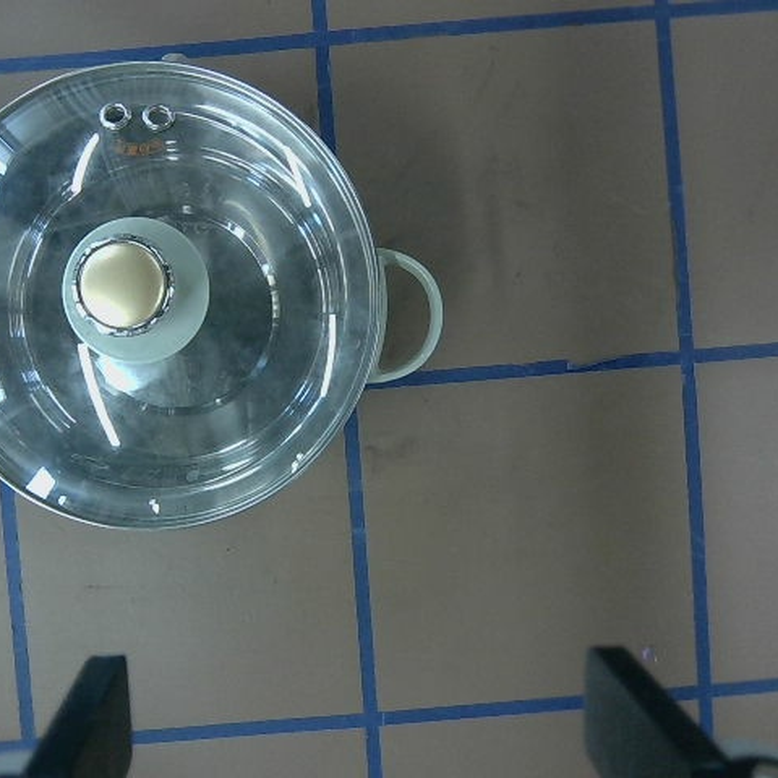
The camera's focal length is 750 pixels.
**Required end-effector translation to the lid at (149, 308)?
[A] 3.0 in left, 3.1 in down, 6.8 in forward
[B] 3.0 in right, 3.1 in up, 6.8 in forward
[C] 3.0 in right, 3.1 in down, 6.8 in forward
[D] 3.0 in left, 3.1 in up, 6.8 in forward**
D

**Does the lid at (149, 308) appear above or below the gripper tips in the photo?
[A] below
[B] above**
B

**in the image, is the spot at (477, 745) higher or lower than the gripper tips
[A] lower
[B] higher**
A

